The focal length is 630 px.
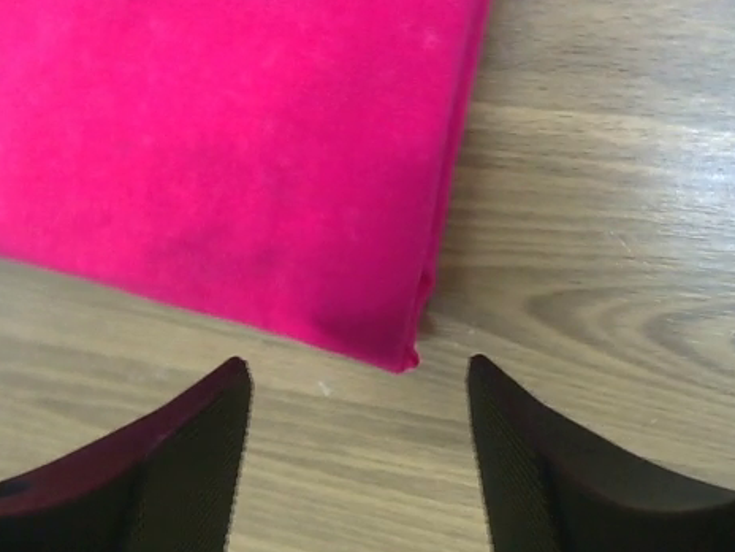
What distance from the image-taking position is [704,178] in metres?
0.135

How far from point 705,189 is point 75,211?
16.6cm

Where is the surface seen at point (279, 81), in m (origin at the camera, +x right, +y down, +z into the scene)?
(-0.021, -0.046, 0.149)

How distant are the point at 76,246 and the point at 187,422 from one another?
0.350ft

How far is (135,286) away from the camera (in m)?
0.189

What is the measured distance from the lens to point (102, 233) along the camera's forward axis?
18.3 cm

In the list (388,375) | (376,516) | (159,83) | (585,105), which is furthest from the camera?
(376,516)

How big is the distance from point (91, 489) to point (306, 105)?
101 millimetres

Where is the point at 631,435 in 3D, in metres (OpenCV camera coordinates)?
(0.073, 0.044, 0.170)

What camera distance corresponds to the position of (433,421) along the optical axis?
0.610 feet

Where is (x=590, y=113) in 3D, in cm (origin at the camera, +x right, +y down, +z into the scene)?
(4.8, -3.5, 13.6)

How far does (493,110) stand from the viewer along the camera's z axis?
0.141 m

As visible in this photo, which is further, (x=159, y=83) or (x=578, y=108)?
(x=159, y=83)

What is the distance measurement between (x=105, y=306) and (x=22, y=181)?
1.74 inches

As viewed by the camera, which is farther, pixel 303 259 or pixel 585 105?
pixel 303 259

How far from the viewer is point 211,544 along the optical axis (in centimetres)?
11.4

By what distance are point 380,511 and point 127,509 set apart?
0.144m

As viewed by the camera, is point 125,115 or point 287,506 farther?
point 287,506

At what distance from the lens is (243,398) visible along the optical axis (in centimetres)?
14.1

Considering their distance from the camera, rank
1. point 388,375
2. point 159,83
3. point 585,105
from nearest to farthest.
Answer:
point 585,105, point 159,83, point 388,375

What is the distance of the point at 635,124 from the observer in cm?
13.4

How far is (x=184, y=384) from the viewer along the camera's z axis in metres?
0.207
